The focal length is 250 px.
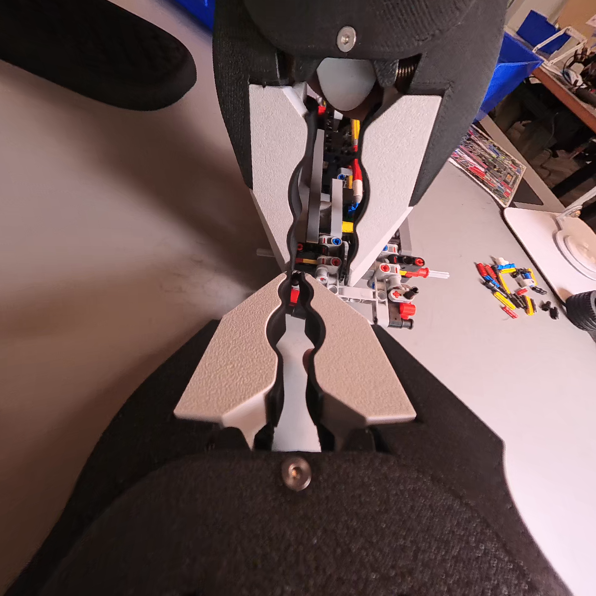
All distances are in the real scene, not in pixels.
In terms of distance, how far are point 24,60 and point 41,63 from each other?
13 millimetres

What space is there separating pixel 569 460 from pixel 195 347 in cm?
29.4

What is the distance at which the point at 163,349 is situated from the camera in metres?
0.14

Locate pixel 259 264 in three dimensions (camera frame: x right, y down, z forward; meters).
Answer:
(-0.029, -0.025, 0.188)

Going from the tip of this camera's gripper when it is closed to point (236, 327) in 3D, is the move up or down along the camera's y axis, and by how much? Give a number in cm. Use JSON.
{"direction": "down", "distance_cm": 2.5}

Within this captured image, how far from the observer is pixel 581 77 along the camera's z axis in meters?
1.37

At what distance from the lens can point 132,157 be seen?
0.20 meters

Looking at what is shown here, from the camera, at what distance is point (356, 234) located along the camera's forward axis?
0.421 ft

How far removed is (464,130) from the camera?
0.09 m

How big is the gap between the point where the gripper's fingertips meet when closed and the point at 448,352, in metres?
0.15

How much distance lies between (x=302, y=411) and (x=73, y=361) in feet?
0.41

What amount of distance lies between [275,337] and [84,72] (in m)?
0.27

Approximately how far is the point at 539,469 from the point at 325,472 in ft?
0.78

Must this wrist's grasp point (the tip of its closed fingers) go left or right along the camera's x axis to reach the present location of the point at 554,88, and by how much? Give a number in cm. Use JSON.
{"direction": "right", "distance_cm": 124.2}

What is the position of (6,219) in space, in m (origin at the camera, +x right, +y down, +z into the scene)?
(-0.171, -0.046, 0.147)

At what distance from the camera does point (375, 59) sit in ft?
0.27

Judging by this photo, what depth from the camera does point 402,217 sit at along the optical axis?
119 mm

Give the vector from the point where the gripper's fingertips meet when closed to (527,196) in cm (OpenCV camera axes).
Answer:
(37.4, -15.2, 25.6)

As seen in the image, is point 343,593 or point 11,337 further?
point 11,337

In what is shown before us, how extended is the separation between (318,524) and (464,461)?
3.5 cm

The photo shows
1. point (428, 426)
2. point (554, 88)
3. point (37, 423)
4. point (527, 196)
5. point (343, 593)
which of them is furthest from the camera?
point (554, 88)

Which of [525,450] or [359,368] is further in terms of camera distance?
[525,450]

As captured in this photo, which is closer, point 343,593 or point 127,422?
point 343,593

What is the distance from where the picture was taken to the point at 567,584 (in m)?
0.15

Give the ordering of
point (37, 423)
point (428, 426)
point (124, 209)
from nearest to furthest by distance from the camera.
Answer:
point (428, 426)
point (37, 423)
point (124, 209)

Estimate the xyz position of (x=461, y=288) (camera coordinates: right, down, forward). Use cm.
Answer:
(16.3, -0.9, 25.0)

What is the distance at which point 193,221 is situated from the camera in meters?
0.19
